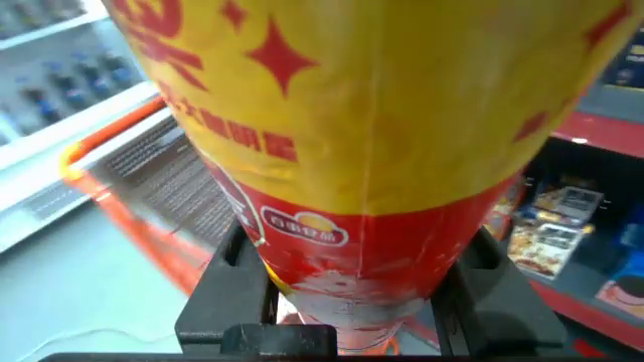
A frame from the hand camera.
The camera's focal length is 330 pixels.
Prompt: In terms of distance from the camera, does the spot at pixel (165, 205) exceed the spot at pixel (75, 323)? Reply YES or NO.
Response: NO

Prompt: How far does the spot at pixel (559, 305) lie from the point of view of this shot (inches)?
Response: 27.1 in

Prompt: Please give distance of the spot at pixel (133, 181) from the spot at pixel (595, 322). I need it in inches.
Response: 37.9 in

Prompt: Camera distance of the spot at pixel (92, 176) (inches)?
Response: 24.5 in

